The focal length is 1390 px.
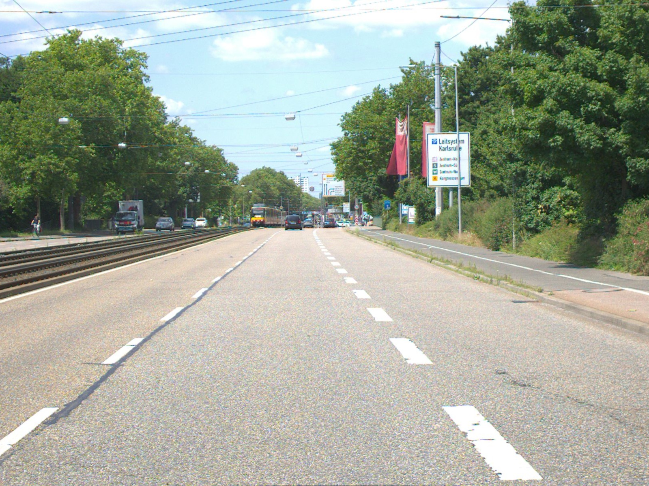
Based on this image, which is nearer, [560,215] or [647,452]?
[647,452]

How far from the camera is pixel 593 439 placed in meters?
9.37

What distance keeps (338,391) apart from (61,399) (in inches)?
92.0

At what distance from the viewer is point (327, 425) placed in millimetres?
9979

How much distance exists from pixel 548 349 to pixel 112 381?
539 cm

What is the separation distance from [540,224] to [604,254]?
1160 cm

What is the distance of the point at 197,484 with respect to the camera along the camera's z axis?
7.85 m

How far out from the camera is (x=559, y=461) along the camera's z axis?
8665 millimetres

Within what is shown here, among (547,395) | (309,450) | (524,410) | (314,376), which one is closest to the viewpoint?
(309,450)

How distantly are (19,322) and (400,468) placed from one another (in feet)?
38.7

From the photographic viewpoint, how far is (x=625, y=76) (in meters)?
35.1

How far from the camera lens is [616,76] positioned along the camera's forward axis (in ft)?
114

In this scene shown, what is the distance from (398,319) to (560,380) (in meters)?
7.29

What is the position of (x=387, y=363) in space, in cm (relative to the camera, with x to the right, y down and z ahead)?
(64, 121, 1401)

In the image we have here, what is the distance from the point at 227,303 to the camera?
23455 mm

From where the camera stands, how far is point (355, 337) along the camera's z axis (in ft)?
55.5

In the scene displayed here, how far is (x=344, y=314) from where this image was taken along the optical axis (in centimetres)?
2101

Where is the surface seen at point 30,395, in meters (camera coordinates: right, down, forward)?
(-2.46, 1.27, 11.66)

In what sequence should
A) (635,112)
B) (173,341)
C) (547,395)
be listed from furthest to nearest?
(635,112), (173,341), (547,395)

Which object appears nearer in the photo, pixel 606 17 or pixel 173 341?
pixel 173 341

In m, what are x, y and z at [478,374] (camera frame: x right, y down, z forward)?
(1.45, 1.23, 13.17)

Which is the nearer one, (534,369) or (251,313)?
(534,369)

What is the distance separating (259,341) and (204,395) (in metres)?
4.92
